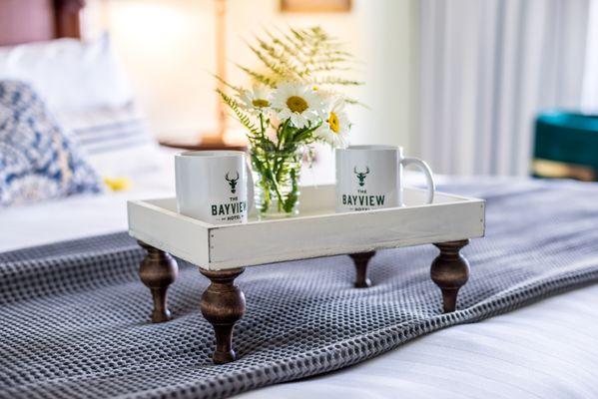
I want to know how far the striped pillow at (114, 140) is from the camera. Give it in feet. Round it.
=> 9 ft
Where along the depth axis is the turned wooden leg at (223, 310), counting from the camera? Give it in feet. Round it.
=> 4 ft
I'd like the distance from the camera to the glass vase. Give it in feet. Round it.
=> 5 ft
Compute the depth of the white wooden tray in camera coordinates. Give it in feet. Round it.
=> 5 ft
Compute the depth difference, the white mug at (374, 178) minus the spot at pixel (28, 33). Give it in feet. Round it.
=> -5 ft
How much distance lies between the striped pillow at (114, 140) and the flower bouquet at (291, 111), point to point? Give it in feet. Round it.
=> 4 ft
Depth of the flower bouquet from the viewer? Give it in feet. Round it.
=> 5 ft
